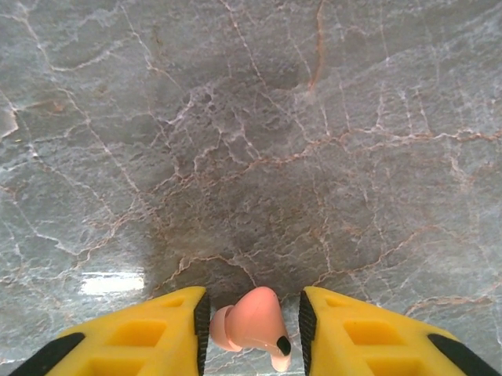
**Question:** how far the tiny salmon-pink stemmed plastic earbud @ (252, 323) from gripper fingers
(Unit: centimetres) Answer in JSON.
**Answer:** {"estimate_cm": 1.0}

